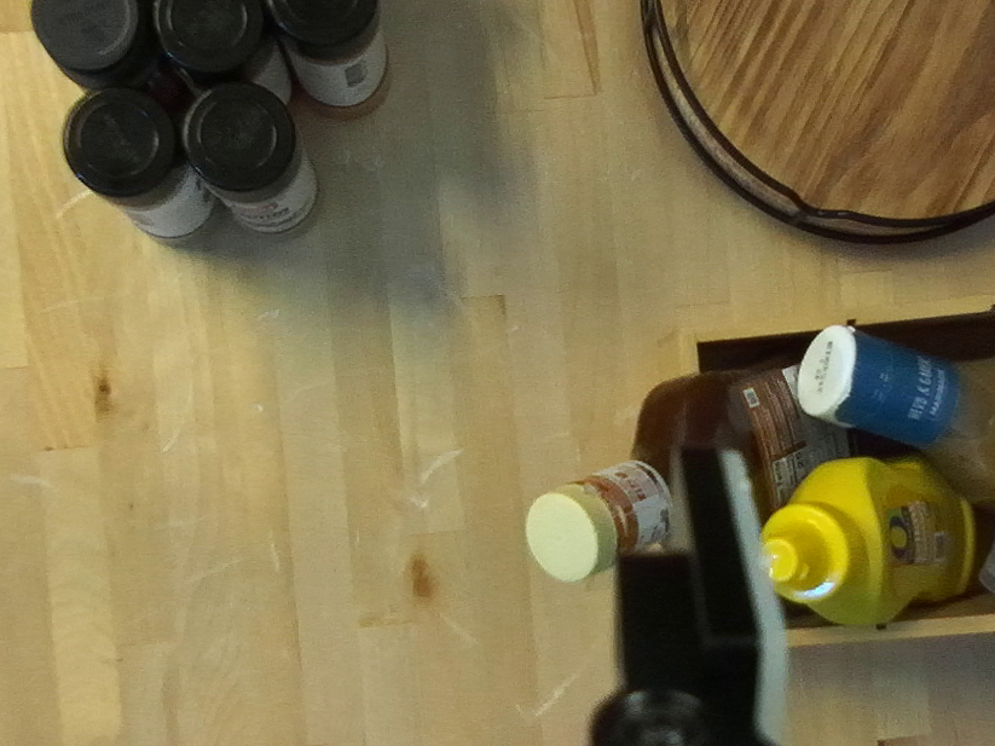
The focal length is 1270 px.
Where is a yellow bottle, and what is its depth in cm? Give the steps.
Position in the image: (868, 548)
Opposite edges: (851, 458), (888, 622)
Size in pixels = √((888 − 851)² + (622 − 458)²) = 168 px
Physical size ≈ 7.2 cm
Distance = focal length × physical size ÷ size in pixels = 1270 × 7.2 ÷ 168 = 54.4 cm
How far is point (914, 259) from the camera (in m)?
0.644
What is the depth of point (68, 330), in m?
0.601
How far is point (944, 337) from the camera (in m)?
0.592
